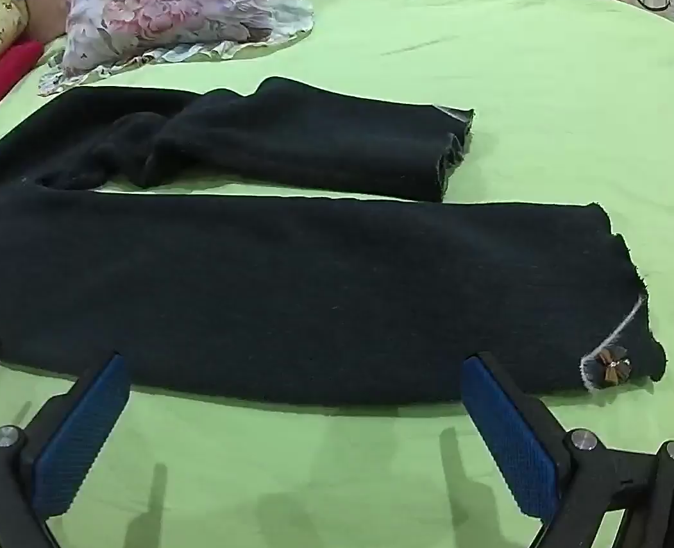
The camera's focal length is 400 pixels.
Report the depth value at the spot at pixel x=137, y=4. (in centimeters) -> 39.5cm.
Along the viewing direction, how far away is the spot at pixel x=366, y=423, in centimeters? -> 13.4cm.
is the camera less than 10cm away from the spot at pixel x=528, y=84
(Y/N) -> N.
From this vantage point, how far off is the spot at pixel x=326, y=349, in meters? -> 0.154m.
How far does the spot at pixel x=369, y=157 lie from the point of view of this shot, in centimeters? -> 21.5cm.
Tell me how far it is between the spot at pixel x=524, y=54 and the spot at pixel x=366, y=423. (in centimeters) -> 37.4cm.
